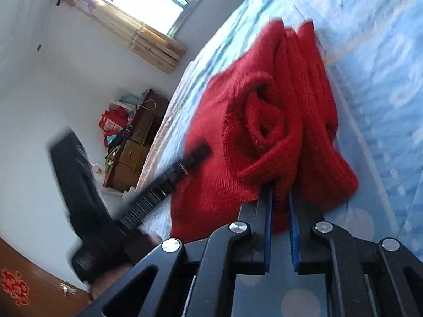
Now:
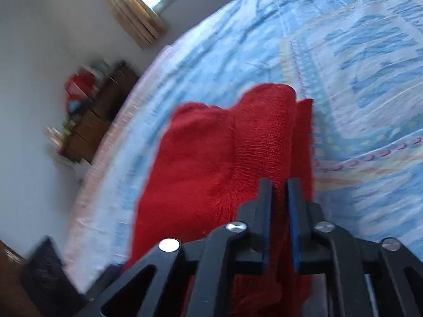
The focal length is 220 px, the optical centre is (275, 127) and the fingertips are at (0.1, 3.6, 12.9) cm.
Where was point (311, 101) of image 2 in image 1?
[312, 22]
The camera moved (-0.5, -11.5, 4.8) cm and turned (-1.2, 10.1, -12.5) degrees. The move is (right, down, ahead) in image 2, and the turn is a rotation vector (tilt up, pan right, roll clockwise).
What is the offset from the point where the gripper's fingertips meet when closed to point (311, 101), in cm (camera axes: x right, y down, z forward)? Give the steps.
Match in image 1: (312, 22)
Lens distortion: too large to triangulate
Estimated depth ≈ 22.9 cm
Right of the camera = (x − centre x) × depth ÷ focal length = (311 − 275) × 22.9 ÷ 220 = 3.7 cm
Down from the camera = (y − centre y) × depth ÷ focal length = (101 − 127) × 22.9 ÷ 220 = -2.7 cm
Offset = (right, down, depth) − fingertips = (3.7, -2.7, 22.9) − (0.1, 3.6, 12.9) = (3.6, -6.3, 10.0) cm
Would closing now pinch that exact spot? no
